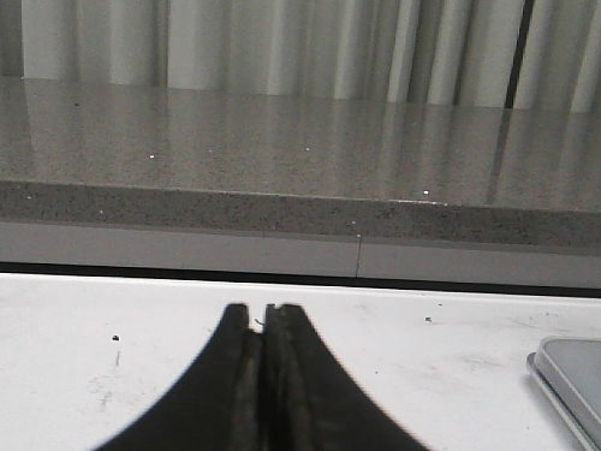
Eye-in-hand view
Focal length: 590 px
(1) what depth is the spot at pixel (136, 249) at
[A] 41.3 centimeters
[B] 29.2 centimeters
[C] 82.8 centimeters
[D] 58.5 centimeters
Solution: D
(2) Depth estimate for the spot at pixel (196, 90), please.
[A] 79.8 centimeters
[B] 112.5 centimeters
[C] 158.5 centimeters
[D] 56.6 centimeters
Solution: B
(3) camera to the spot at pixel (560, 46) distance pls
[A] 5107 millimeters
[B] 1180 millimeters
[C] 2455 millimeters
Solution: B
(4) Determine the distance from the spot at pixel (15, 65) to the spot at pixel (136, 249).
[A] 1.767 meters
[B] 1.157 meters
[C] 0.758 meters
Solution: C
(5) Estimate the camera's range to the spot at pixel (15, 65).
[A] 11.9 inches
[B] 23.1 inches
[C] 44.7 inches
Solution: C
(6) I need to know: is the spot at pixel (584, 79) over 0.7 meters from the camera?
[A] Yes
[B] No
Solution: A
